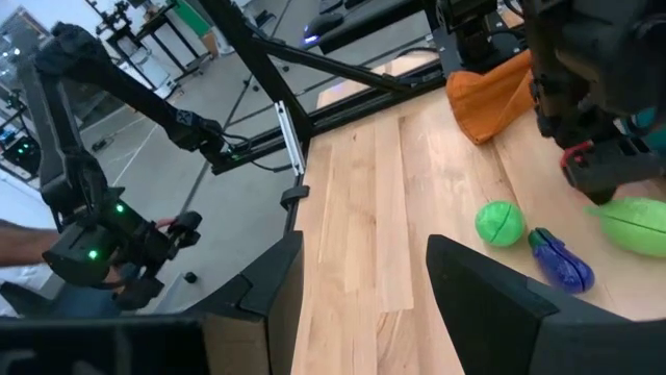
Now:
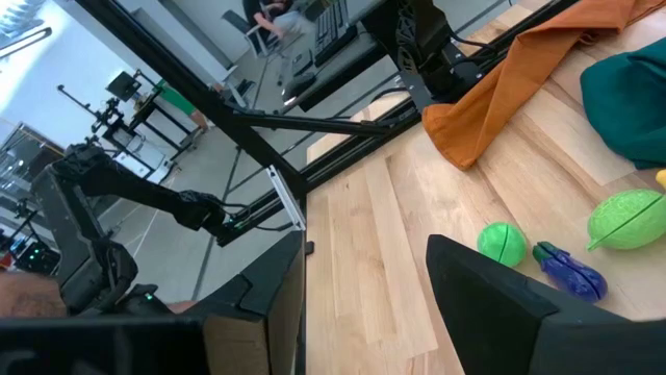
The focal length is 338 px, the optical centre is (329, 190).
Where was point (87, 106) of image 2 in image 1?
[94, 4]
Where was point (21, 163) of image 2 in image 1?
[17, 51]
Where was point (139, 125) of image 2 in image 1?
[147, 37]
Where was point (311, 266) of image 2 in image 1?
[303, 208]
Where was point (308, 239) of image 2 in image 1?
[304, 183]
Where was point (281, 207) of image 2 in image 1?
[283, 147]
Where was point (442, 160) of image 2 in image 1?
[457, 131]
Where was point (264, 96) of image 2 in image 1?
[283, 31]
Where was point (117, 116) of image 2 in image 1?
[124, 21]
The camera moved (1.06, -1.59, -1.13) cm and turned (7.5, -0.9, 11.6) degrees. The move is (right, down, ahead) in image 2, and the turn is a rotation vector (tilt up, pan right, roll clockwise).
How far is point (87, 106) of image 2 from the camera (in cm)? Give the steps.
Same point in image 1: (94, 4)
Lens distortion: small
Without the rotation = (94, 4) rotated by (-7.5, 0.9, -11.6) degrees = (87, 106)
Disparity in x = 87 - 87 = 0 px, too small to triangulate
Depth by eye ≈ 489.6 cm
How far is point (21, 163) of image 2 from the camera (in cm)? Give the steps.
Same point in image 1: (17, 51)
Lens distortion: small
Without the rotation = (17, 51) rotated by (-7.5, 0.9, -11.6) degrees = (20, 162)
Disparity in x = 20 - 21 = -1 px, too small to triangulate
Depth by eye ≈ 482.4 cm
